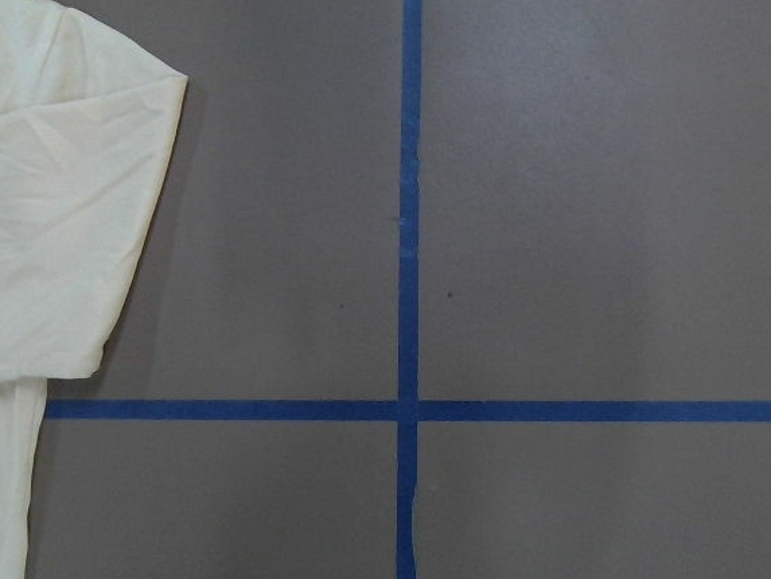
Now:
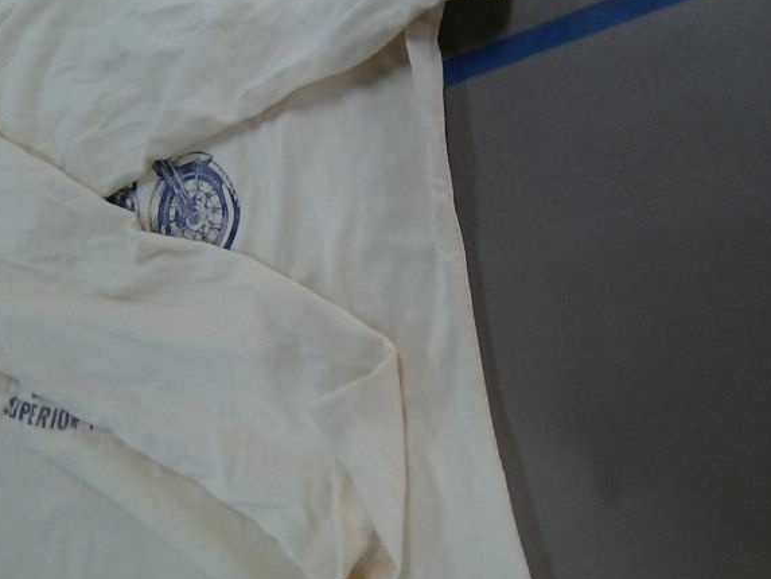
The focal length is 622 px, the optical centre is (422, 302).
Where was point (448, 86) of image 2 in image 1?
[46, 418]
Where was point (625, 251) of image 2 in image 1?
[135, 577]
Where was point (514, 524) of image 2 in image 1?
out of view
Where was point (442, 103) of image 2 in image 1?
[36, 433]
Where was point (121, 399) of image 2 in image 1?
out of view
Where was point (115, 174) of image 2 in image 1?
out of view
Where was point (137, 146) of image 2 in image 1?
out of view
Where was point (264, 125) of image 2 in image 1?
out of view
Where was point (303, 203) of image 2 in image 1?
out of view
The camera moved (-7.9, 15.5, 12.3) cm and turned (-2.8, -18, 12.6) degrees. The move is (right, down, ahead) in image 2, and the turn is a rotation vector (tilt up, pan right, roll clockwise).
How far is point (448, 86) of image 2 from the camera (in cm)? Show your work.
Match in image 1: (46, 418)
Lens distortion: small
With the camera's turn undone = (46, 418) rotated by (2.8, 18, -12.6) degrees = (303, 425)
Disparity in y = 425 - 86 = 339 px
Pixels from centre = 425 - 302 = 123 px
Depth = (focal length * move down - pixels from centre * move ahead) / disparity = (622 * 15.5 - 123 * 12.3) / 339 = (9641 - 1512.9) / 339 = 8128.1 / 339 = 24.0 cm
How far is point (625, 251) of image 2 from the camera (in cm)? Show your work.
Match in image 1: (135, 577)
Lens distortion: small
With the camera's turn undone = (135, 577) rotated by (2.8, 18, -12.6) degrees = (406, 553)
Disparity in y = 553 - 251 = 302 px
Pixels from centre = 553 - 302 = 251 px
Depth = (focal length * move down - pixels from centre * move ahead) / disparity = (622 * 15.5 - 251 * 12.3) / 302 = (9641 - 3087.3) / 302 = 6553.7 / 302 = 21.7 cm
